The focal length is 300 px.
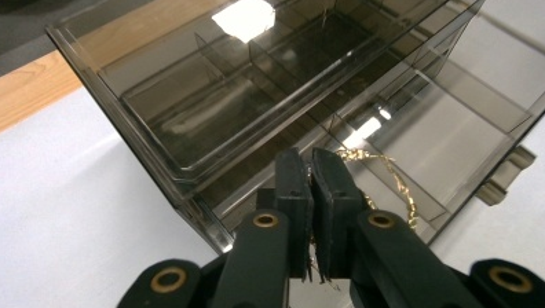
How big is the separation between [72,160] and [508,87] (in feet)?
1.226

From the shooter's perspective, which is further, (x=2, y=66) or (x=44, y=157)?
(x=2, y=66)

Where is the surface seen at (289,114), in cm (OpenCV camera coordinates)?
(0.7, -1.6, 12.5)

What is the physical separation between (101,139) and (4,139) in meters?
0.080

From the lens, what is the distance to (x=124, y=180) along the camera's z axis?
225 mm

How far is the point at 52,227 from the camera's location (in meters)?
0.208

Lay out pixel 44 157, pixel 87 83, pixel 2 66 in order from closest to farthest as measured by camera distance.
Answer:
pixel 87 83, pixel 44 157, pixel 2 66

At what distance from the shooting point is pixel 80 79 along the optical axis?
0.448ft

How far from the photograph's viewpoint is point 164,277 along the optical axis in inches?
2.36

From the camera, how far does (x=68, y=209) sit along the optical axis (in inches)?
8.46

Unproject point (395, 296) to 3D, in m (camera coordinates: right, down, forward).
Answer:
(0.022, 0.026, 0.053)

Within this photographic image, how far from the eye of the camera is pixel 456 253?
194mm

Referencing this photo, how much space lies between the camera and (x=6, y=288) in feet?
0.624

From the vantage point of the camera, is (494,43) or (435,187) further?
(494,43)

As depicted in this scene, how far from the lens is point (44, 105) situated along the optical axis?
11.31 inches

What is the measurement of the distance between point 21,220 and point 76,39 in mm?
144

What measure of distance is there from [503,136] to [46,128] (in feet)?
1.231
